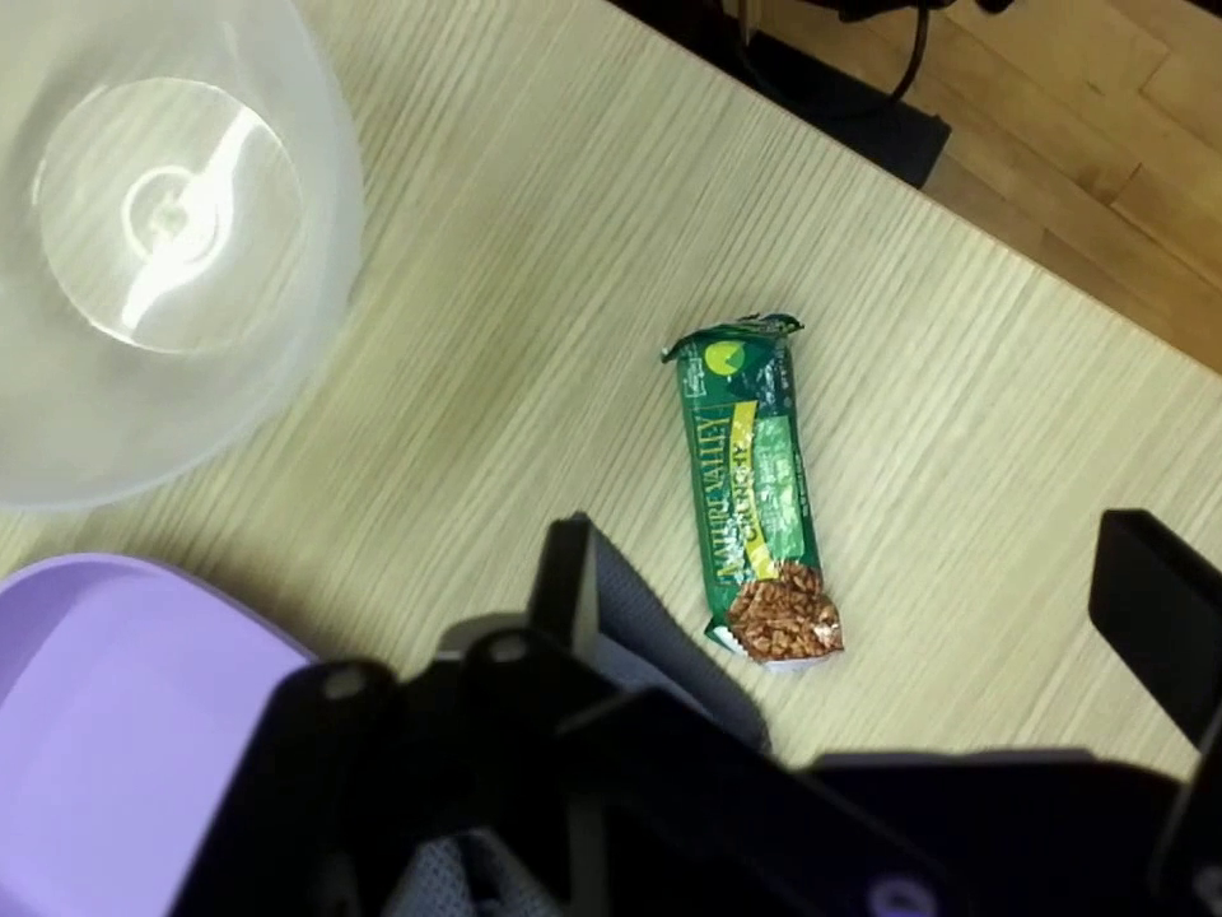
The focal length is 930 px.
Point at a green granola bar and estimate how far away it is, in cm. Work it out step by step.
Pixel: (752, 473)
Opposite edges: (731, 323), (773, 668)
Apparent size = sqrt((773 - 731)^2 + (668 - 323)^2) = 348 px
Actual size: about 13.1 cm
Distance from the camera = focal length * actual size / apparent size = 930 * 13.1 / 348 = 35.0 cm
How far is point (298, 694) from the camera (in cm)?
10.6
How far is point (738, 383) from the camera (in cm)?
34.2
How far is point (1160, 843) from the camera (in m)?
0.076
